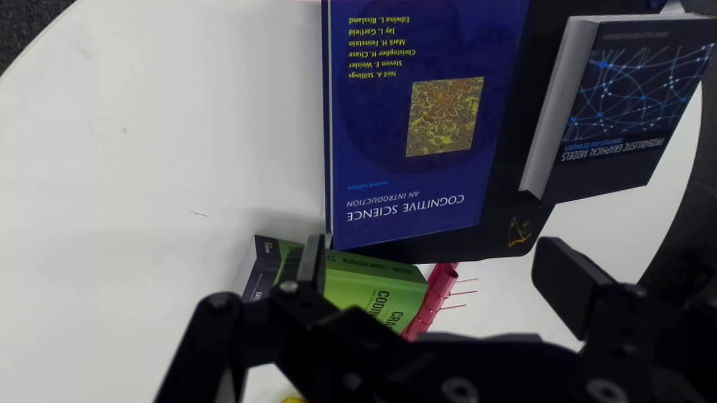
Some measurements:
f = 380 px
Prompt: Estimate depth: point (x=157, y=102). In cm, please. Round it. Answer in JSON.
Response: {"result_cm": 35}

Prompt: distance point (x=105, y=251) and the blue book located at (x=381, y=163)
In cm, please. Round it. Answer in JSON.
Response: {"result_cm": 31}

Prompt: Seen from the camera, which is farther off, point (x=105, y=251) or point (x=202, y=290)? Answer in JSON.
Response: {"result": "point (x=202, y=290)"}

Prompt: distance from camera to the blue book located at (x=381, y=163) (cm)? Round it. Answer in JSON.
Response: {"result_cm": 37}

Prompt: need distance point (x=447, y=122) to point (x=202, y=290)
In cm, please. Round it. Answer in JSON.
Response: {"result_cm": 35}

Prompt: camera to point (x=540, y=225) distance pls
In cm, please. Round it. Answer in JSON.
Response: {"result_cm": 63}

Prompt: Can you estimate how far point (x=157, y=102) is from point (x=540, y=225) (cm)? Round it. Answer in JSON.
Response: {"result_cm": 57}

